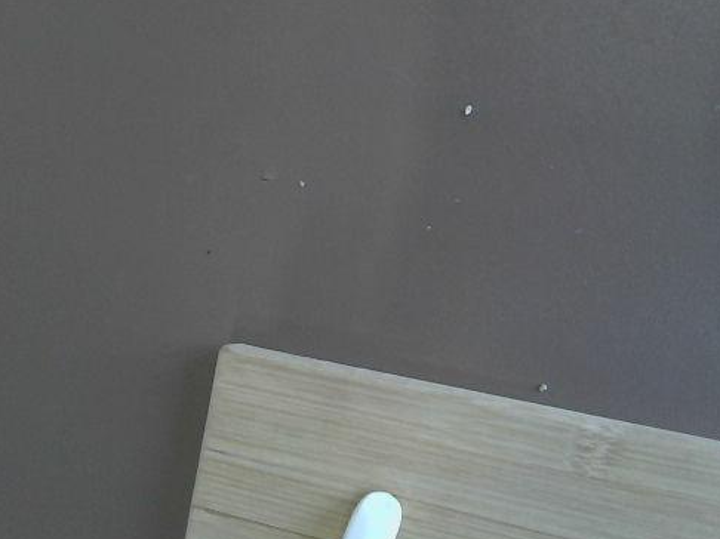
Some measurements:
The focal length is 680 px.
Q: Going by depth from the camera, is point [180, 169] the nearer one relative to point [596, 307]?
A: no
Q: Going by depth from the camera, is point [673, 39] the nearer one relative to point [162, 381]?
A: yes
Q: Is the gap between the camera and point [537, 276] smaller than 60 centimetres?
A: yes
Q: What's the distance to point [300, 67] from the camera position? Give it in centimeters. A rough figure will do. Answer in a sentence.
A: From the lens, point [300, 67] is about 29 centimetres away.
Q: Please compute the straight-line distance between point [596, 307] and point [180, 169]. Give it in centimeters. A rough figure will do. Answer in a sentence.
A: The 3D distance between point [596, 307] and point [180, 169] comes to 18 centimetres.
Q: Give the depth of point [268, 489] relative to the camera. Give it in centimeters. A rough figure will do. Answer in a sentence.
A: The z-distance from the camera to point [268, 489] is 26 centimetres.
